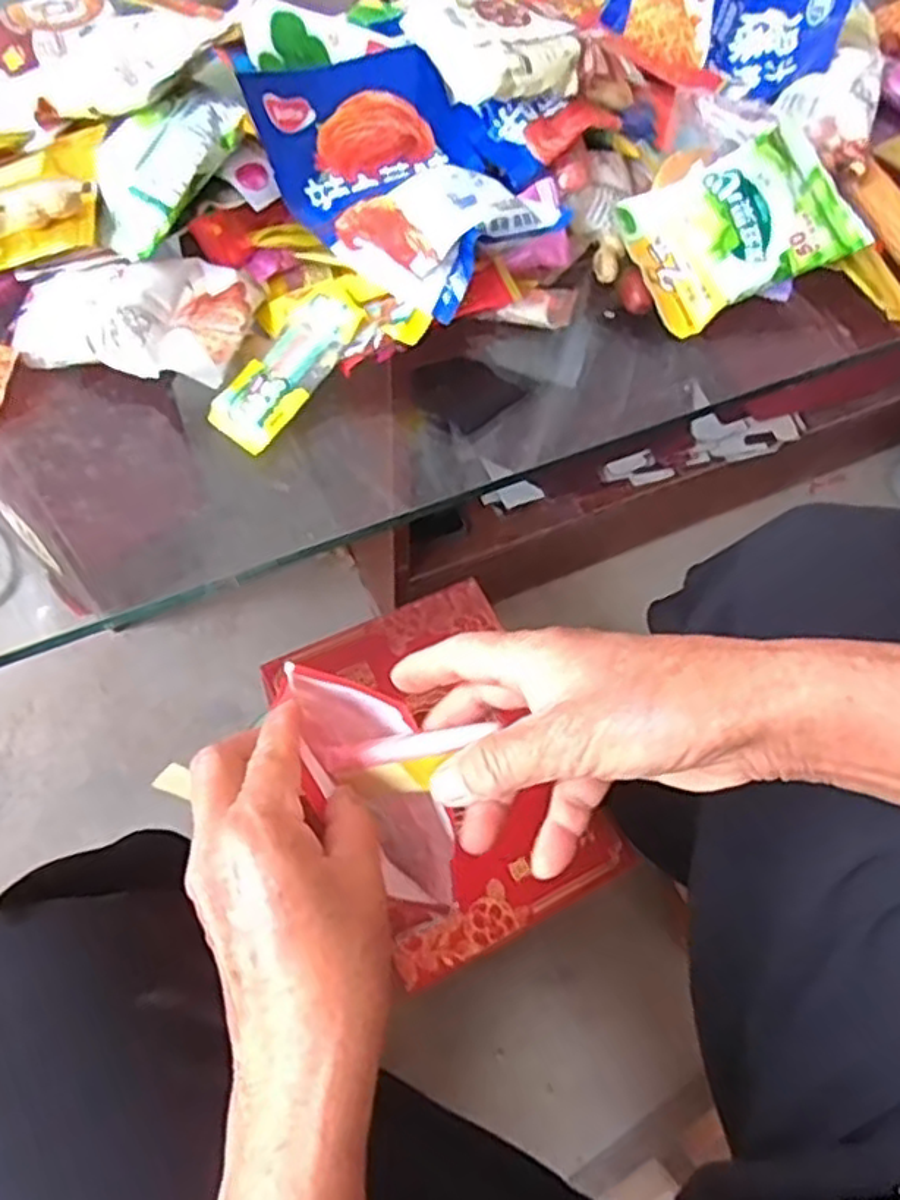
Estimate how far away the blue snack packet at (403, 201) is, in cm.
44.2
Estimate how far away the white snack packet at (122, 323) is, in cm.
43.3
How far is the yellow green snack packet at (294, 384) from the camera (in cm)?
43.2
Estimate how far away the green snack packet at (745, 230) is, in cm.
48.2
